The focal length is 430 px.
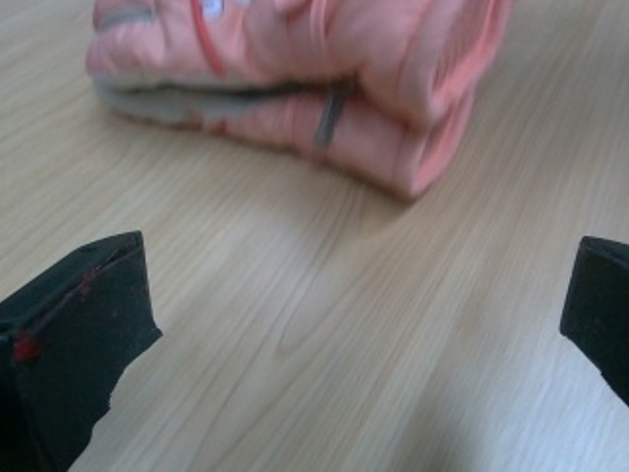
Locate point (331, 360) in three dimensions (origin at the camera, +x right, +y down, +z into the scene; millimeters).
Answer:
(6, 42, 144)

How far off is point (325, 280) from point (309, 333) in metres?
0.022

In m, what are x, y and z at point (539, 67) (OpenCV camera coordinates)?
(0.128, -0.095, 0.240)

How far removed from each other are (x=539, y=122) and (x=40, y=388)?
228mm

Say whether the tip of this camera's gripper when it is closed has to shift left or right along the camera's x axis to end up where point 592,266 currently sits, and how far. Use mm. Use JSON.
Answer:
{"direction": "right", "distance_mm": 43}

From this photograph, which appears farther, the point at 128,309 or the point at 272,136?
the point at 272,136

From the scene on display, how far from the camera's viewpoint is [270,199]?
191 millimetres

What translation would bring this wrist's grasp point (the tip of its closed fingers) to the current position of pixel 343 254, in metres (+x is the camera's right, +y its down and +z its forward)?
(0.001, 0.000, 0.057)

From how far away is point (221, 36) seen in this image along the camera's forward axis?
0.172m

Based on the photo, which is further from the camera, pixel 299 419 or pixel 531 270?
pixel 531 270

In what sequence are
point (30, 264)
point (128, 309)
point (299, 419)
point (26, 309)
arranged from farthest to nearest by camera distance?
point (30, 264), point (299, 419), point (128, 309), point (26, 309)

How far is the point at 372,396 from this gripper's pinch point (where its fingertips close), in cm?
5.0

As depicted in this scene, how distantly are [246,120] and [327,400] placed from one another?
0.131 metres

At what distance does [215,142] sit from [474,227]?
131mm

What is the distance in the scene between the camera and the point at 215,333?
0.153 metres

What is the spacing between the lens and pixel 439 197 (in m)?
0.186

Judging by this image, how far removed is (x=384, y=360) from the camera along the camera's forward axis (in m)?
0.142

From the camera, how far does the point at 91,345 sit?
0.233ft

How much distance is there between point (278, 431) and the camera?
5.16 inches

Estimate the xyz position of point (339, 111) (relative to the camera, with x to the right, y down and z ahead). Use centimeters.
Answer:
(1.0, -5.2, 17.8)

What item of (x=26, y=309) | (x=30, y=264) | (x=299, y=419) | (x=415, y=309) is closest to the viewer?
(x=26, y=309)

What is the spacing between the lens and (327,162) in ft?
0.657

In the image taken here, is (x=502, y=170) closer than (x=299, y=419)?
No

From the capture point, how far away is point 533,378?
136 mm

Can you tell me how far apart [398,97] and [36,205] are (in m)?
0.170

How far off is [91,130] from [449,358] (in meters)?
0.213

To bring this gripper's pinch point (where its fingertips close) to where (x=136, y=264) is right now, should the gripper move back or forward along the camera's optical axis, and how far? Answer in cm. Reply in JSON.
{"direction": "back", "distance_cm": 2.8}
